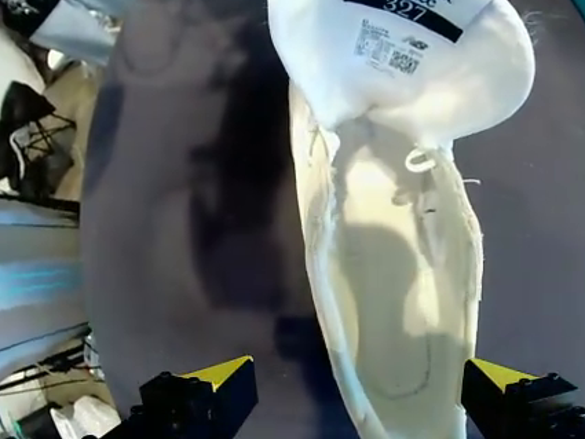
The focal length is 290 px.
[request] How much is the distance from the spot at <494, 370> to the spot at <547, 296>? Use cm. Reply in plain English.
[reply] Approximately 16cm.
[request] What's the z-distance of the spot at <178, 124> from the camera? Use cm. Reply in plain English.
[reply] I'd say 26cm.
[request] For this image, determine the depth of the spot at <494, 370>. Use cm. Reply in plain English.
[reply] Depth: 7cm.
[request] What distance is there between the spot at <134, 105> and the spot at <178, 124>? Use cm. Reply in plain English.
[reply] About 9cm apart.
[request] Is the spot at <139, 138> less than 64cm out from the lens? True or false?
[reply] true
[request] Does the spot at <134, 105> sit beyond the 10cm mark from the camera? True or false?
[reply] true
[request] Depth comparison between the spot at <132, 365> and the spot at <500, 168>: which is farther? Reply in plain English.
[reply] The spot at <132, 365> is deeper.
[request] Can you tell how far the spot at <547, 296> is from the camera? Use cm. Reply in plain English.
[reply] The spot at <547, 296> sits about 16cm away.
